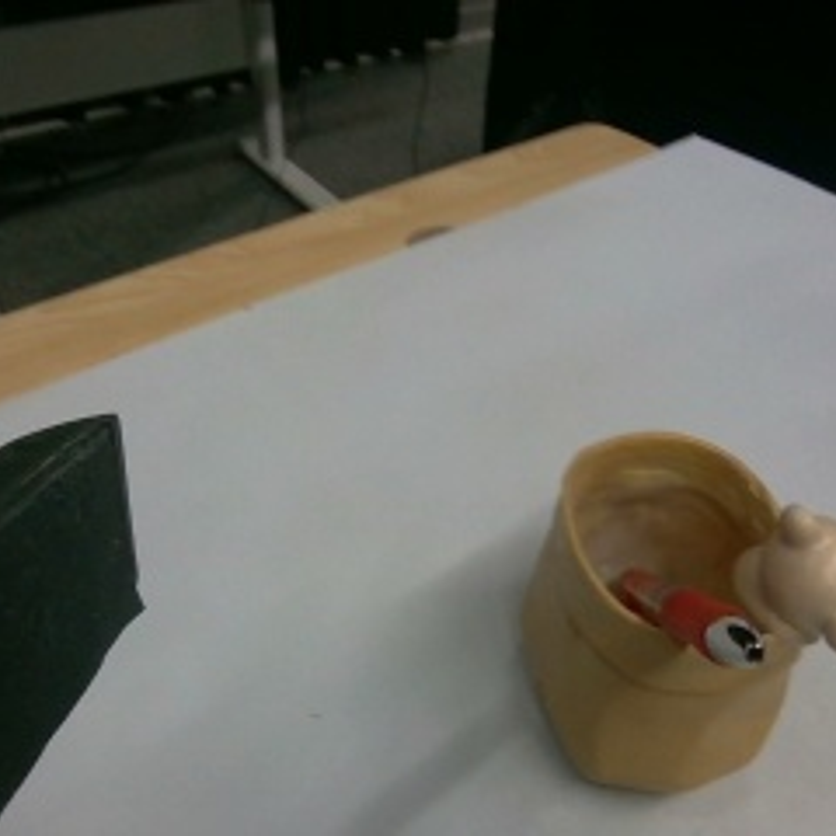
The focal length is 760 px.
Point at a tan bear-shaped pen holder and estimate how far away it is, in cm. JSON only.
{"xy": [663, 715], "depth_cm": 20.0}
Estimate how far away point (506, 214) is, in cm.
49.3
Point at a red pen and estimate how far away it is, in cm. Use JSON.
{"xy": [694, 618], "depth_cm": 16.8}
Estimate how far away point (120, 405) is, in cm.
34.5
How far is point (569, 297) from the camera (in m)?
0.43
